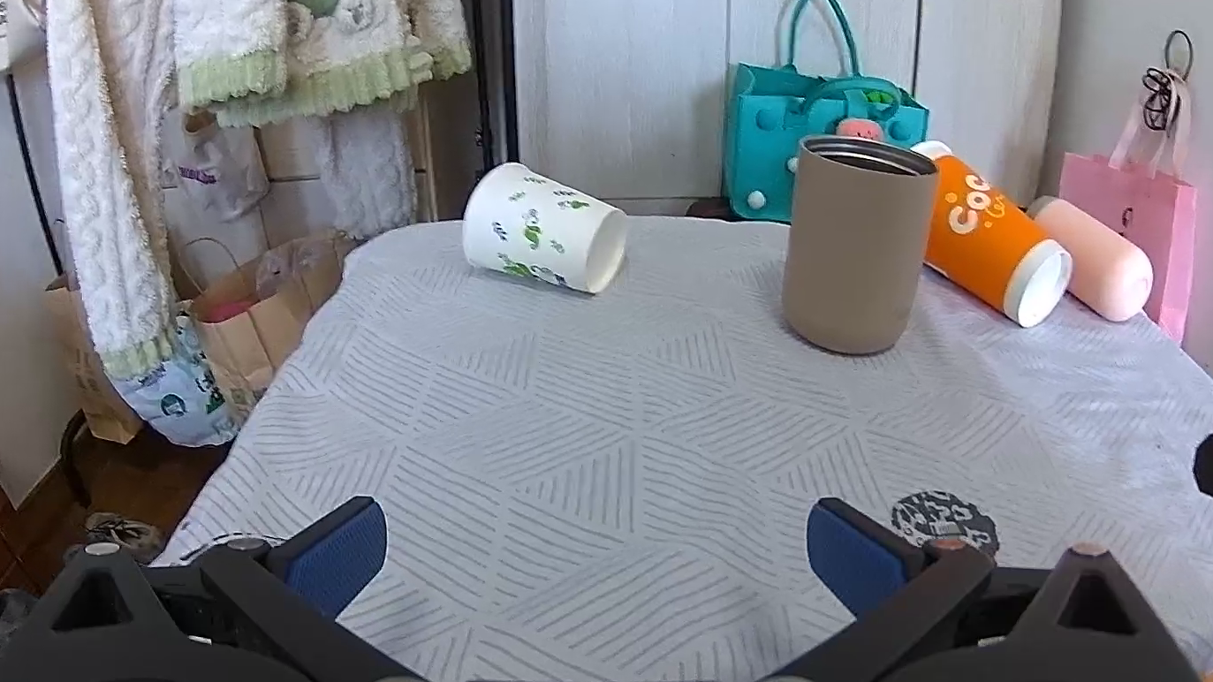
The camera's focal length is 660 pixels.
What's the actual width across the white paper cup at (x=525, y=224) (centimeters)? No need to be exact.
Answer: 6 cm.
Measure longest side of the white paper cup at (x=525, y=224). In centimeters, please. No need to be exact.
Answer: 10 cm.
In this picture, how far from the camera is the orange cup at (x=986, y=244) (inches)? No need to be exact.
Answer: 14 in.
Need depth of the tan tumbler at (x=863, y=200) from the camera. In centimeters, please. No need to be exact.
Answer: 29 cm.
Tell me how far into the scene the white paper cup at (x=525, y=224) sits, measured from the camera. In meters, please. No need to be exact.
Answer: 0.37 m.
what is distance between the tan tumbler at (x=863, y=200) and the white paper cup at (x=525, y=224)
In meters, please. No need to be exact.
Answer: 0.19 m.
